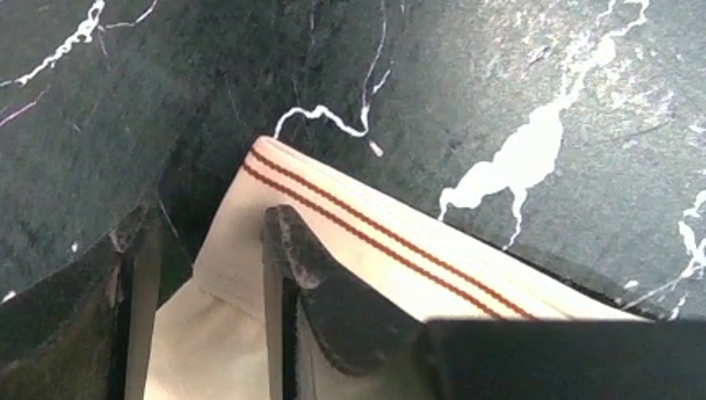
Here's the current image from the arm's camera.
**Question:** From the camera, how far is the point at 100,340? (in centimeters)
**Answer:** About 8.8 cm.

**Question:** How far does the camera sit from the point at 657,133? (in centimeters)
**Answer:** About 14.6 cm.

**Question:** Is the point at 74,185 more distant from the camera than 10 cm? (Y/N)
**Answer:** Y.

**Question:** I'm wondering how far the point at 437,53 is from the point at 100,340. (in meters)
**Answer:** About 0.088 m.

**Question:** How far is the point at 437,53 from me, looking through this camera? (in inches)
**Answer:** About 5.7 in.

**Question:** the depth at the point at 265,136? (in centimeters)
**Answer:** About 15.0 cm.

